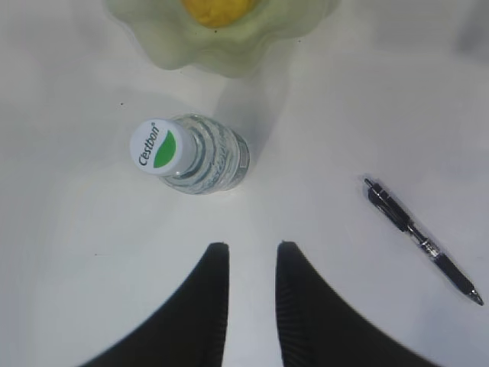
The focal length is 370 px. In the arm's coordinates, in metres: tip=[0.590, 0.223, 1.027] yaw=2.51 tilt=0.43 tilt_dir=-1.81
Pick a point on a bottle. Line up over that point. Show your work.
Bottle: pixel (195, 154)
Where the gripper would land: (292, 211)
Error right in the image ≈ -0.049 m
Error up in the image ≈ 0.043 m
Image right, in the arm's axes = (cos(yaw), sin(yaw)) = (cos(2.51), sin(2.51)) = (-0.807, 0.590)
Image up, in the arm's axes = (-sin(yaw), cos(yaw)) = (-0.590, -0.807)
Move = error right × image right + error up × image up = -0.049 × (-0.807, 0.590) + 0.043 × (-0.590, -0.807) = (0.014, -0.064) m
Goal = tip + move = (0.590, 0.223) + (0.014, -0.064) = (0.604, 0.159) m
Distance to move = √(0.014² + (-0.064)²) = 0.066 m
Lined up already (within 0.02 m)? 0.066 ≥ 0.02, so no
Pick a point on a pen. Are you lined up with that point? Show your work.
Pen: pixel (379, 196)
Where the gripper would land: (292, 211)
Error right in the image ≈ 0.079 m
Error up in the image ≈ 0.016 m
Image right, in the arm's axes = (cos(yaw), sin(yaw)) = (cos(2.51), sin(2.51)) = (-0.807, 0.590)
Image up, in the arm's axes = (-sin(yaw), cos(yaw)) = (-0.590, -0.807)
Move = error right × image right + error up × image up = 0.079 × (-0.807, 0.590) + 0.016 × (-0.590, -0.807) = (-0.073, 0.034) m
Goal = tip + move = (0.590, 0.223) + (-0.073, 0.034) = (0.517, 0.257) m
Distance to move = √((-0.073)² + 0.034²) = 0.081 m
Lined up (within 0.02 m)? 0.081 ≥ 0.02, so no
